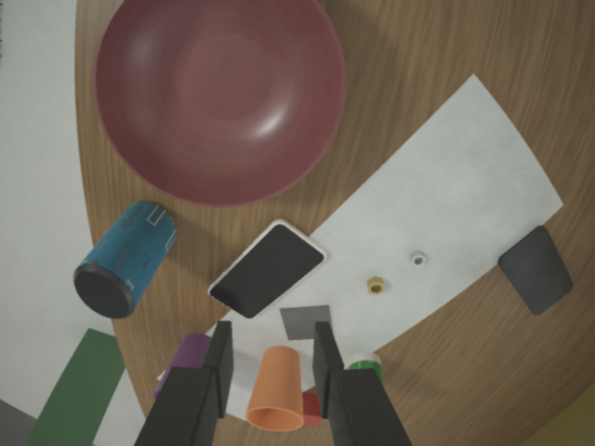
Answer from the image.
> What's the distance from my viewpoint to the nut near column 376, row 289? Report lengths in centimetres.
Approx. 39.1 cm.
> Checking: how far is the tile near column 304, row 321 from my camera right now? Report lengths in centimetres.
Approx. 42.9 cm.
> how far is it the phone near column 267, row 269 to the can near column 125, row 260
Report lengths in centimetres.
Approx. 15.9 cm.
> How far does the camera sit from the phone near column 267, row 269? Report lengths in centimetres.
Approx. 38.0 cm.
